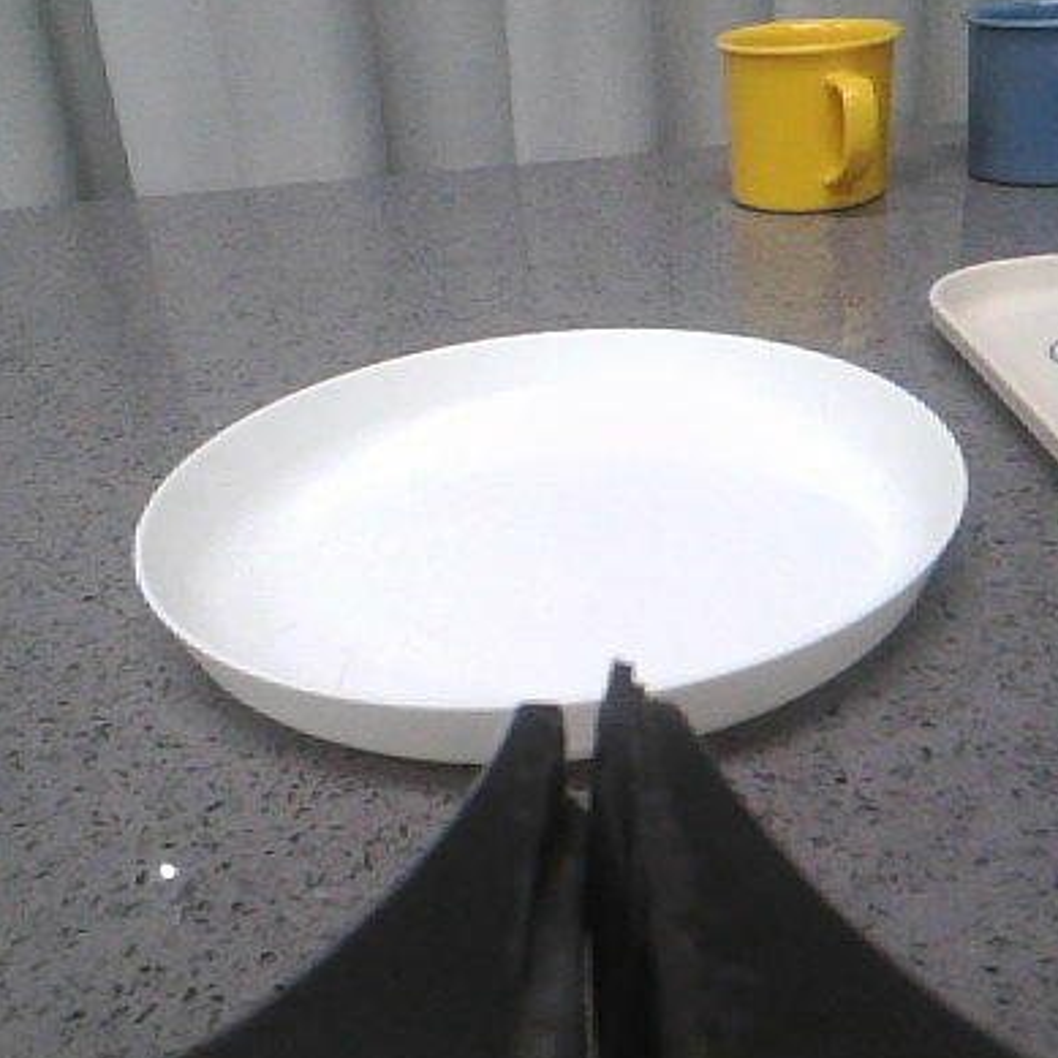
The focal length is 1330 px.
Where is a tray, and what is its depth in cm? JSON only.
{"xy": [433, 539], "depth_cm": 32.5}
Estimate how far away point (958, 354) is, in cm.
40.9
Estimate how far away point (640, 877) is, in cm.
9.1
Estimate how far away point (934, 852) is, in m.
0.213
